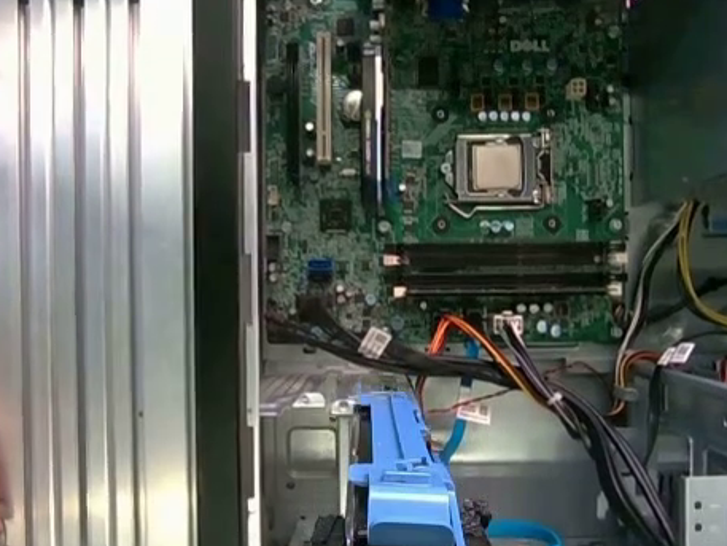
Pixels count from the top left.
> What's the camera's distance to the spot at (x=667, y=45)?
387 millimetres
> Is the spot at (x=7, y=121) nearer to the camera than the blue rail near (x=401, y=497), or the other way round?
the blue rail near (x=401, y=497)
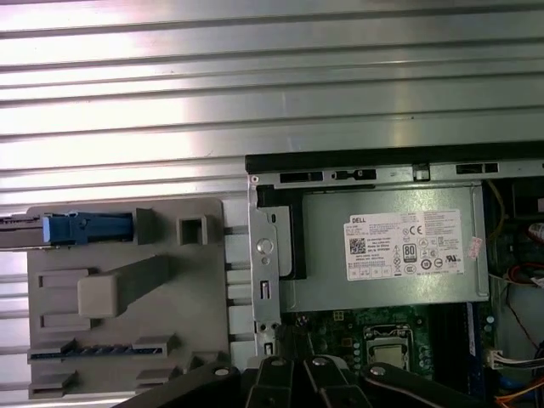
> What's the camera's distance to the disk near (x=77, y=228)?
241 millimetres
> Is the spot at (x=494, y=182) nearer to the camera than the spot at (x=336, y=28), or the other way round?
the spot at (x=494, y=182)
